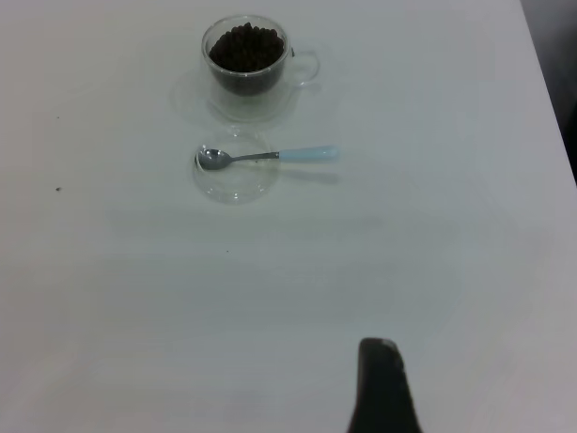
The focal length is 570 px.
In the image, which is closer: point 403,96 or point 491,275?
point 491,275

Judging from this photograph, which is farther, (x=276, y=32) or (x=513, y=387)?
(x=276, y=32)

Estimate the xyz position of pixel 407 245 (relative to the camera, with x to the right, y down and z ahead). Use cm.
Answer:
(11.0, 2.7, 53.1)

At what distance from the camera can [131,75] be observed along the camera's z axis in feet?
2.14

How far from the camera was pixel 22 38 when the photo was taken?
68.6cm

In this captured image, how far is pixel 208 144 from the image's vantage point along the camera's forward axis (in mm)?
599

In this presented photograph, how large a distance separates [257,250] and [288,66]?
243mm

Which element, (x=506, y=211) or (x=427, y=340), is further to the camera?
(x=506, y=211)

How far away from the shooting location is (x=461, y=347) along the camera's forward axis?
1.568ft

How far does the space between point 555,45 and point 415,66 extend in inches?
17.00

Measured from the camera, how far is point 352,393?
45.9 centimetres

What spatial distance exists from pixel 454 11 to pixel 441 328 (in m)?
0.41

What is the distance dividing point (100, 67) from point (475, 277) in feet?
1.53

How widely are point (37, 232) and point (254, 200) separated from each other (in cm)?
20.8

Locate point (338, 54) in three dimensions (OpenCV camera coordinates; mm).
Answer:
(58, -187, 667)

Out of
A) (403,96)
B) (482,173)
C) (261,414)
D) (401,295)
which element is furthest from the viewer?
(403,96)

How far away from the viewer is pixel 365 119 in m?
0.61

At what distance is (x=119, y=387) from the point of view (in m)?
0.46

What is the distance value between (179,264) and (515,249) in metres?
0.31

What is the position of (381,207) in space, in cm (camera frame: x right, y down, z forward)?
(9.0, -0.9, 55.5)

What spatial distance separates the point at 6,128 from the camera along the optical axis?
611 millimetres

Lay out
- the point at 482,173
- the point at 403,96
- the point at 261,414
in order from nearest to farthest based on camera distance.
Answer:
1. the point at 261,414
2. the point at 482,173
3. the point at 403,96

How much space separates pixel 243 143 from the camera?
600 millimetres
